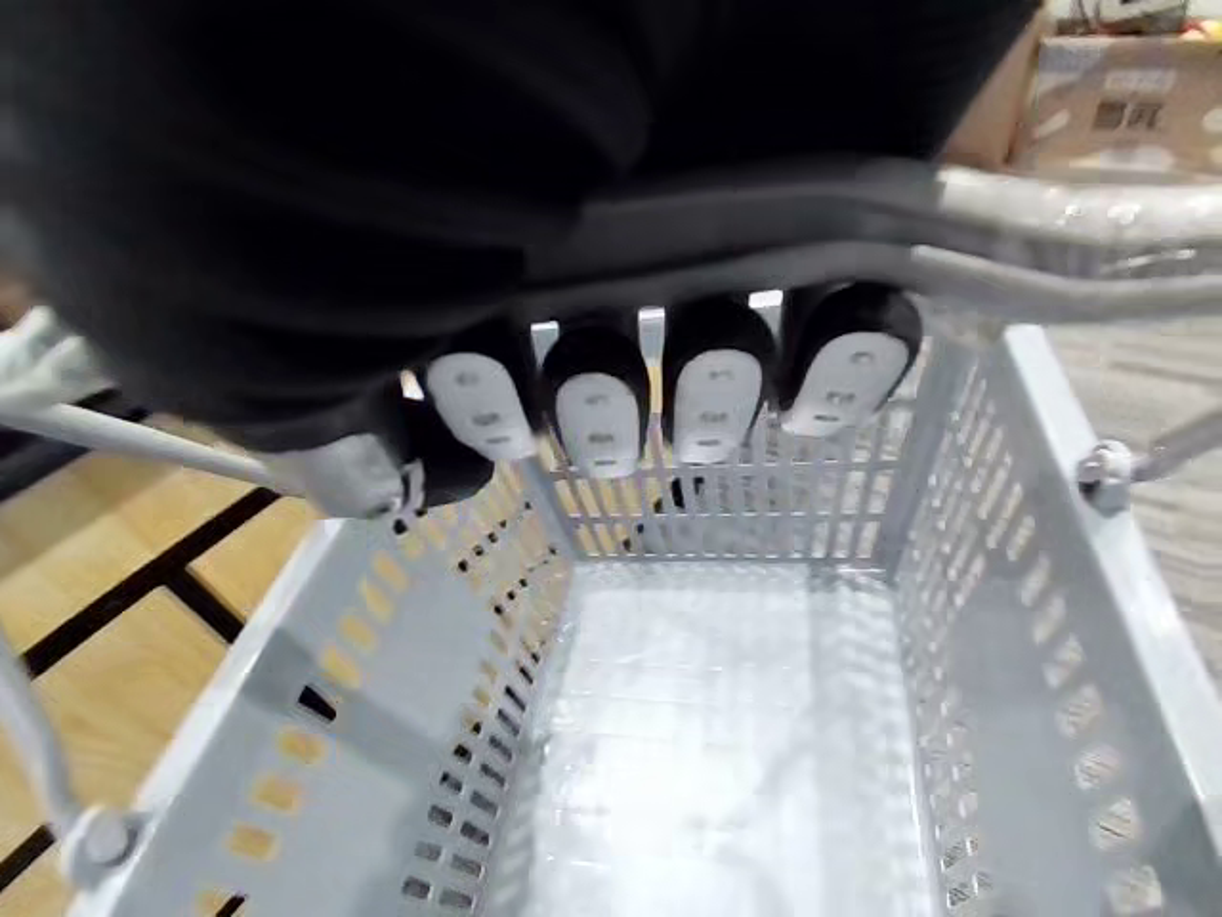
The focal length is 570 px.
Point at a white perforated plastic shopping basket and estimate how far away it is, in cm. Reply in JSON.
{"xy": [863, 673], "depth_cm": 32.9}
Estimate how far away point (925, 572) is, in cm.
27.9
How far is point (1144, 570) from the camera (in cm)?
12.4
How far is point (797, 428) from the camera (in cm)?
10.0
